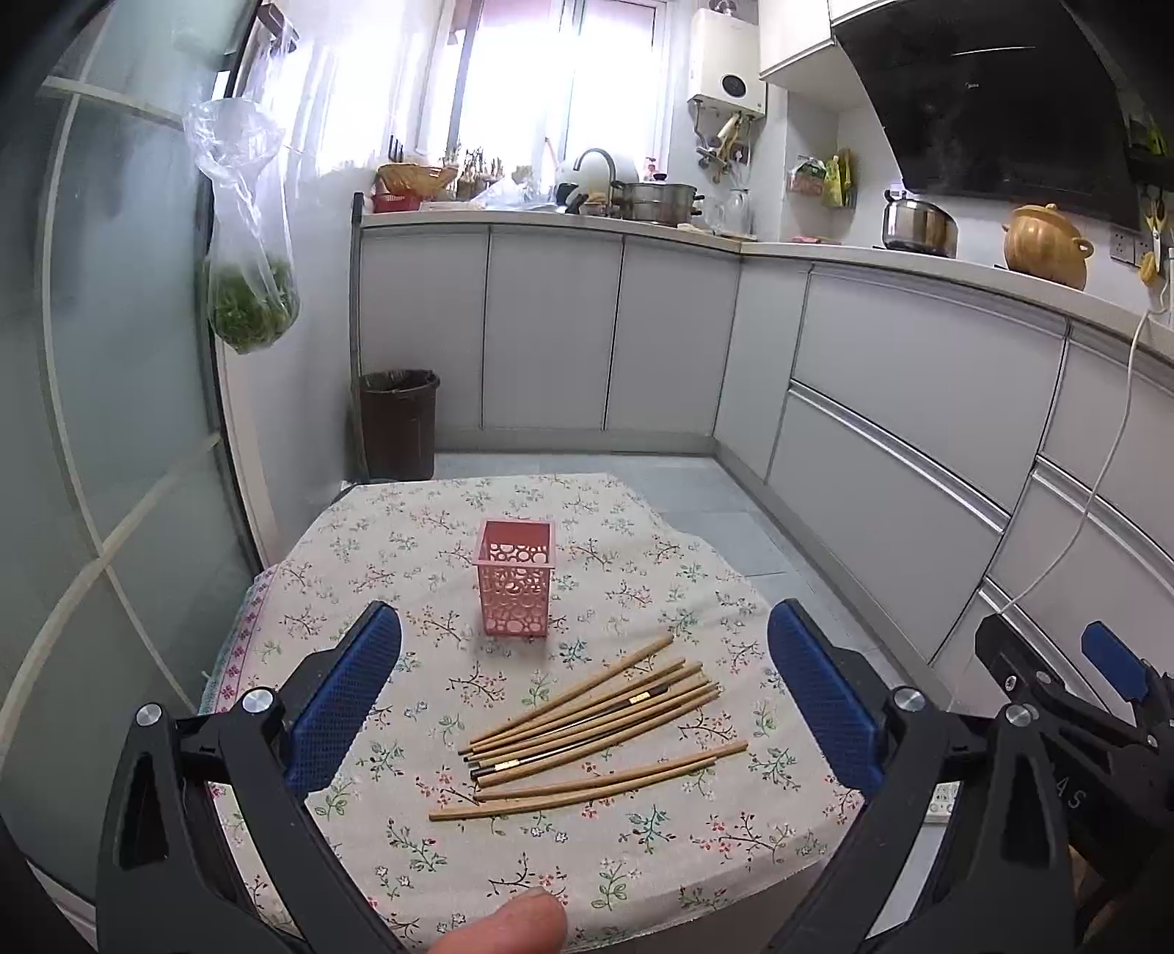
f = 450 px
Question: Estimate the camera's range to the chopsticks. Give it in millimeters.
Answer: From the viewpoint of this photo, the chopsticks are 359 millimeters away.

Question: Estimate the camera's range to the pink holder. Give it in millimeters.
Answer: From the viewpoint of this photo, the pink holder is 428 millimeters away.

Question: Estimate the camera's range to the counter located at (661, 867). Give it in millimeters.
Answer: From the viewpoint of this photo, the counter is 240 millimeters away.

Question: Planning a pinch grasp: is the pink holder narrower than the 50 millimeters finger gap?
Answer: No.

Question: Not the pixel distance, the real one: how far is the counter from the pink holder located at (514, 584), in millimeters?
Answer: The real-world distance between the counter and the pink holder is approximately 292 millimeters.

